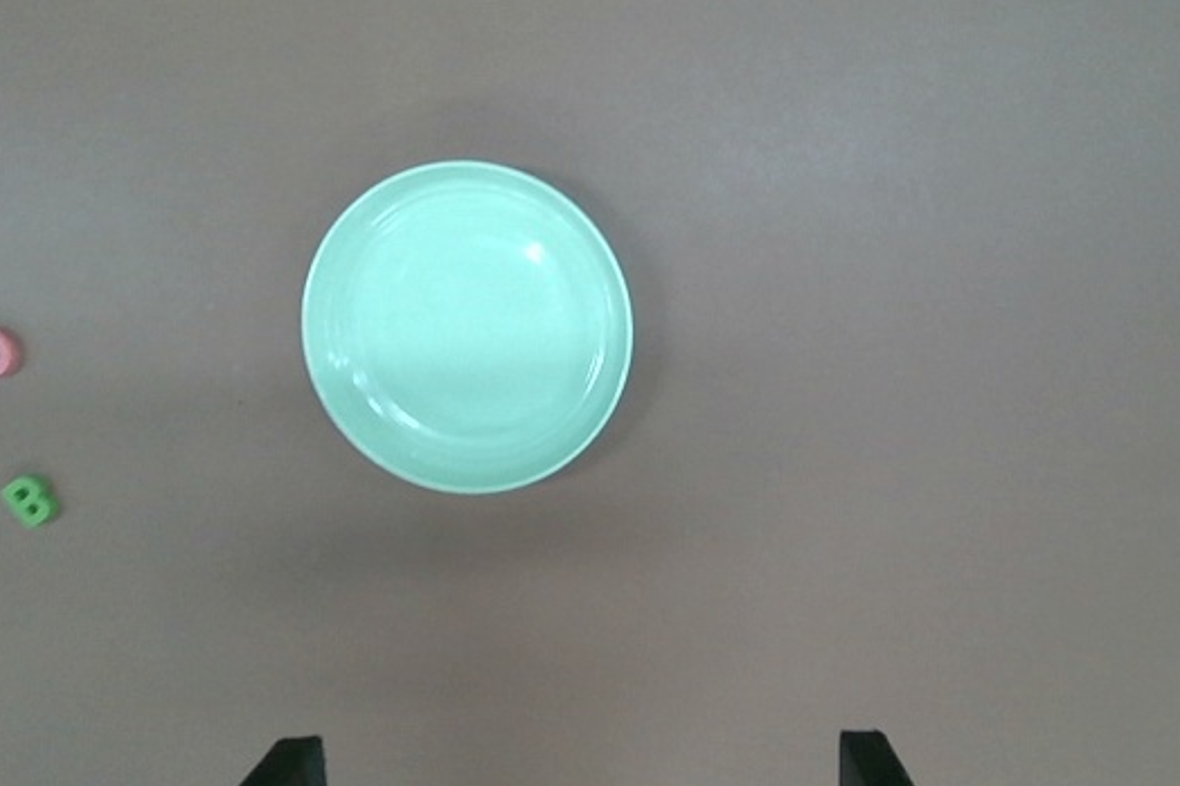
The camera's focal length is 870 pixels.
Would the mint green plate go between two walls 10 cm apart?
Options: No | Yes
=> No
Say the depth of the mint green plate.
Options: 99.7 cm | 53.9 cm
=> 53.9 cm
